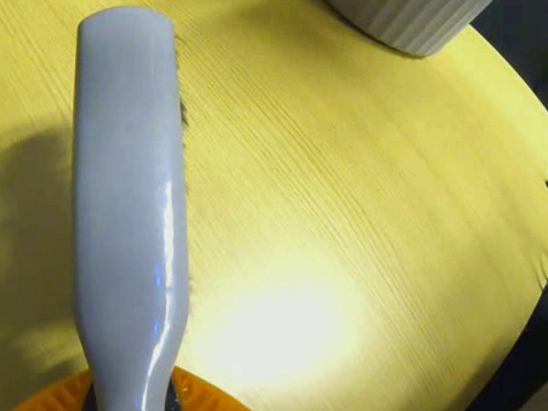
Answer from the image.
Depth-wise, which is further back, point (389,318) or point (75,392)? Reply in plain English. Looking at point (389,318) and point (75,392), the one further back is point (389,318).
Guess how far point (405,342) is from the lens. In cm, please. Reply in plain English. The scene depth at point (405,342) is 23 cm.
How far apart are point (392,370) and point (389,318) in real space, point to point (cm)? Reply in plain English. From point (392,370) to point (389,318) it is 4 cm.
